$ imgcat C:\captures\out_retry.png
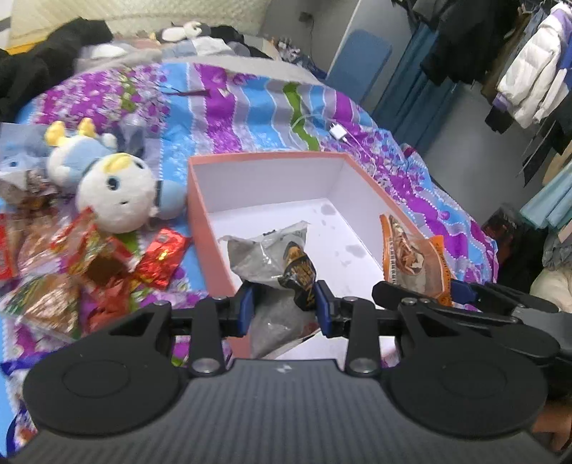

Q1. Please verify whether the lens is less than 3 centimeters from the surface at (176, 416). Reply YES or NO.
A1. NO.

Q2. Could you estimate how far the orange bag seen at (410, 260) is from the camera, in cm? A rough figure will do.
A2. 18 centimeters.

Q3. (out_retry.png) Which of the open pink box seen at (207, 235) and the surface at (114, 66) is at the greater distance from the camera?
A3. The surface at (114, 66).

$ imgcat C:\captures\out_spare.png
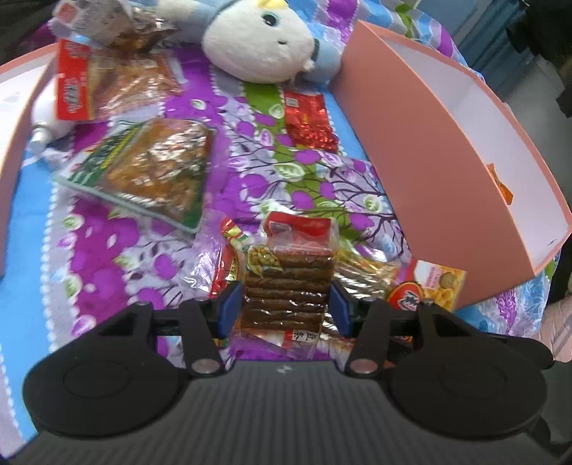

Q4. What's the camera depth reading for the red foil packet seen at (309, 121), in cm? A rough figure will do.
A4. 30 centimeters.

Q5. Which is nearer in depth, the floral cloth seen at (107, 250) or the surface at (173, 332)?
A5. The surface at (173, 332).

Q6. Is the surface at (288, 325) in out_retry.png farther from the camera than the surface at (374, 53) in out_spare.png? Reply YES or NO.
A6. NO.

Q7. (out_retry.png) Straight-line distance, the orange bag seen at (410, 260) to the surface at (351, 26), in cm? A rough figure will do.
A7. 193 centimeters.

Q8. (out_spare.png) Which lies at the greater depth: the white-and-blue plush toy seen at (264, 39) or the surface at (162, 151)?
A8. The white-and-blue plush toy seen at (264, 39).

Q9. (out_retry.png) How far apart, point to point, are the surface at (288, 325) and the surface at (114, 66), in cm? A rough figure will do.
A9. 76 centimeters.

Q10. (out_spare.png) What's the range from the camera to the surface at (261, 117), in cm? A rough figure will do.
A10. 28 centimeters.

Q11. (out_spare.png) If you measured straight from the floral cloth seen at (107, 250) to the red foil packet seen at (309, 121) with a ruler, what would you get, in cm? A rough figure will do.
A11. 25 centimeters.

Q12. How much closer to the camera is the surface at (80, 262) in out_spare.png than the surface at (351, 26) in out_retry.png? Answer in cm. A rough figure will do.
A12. 129 centimeters.

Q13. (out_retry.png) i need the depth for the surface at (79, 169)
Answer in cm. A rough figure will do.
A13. 31 centimeters.

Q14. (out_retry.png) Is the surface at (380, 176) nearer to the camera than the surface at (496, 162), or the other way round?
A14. The surface at (380, 176).

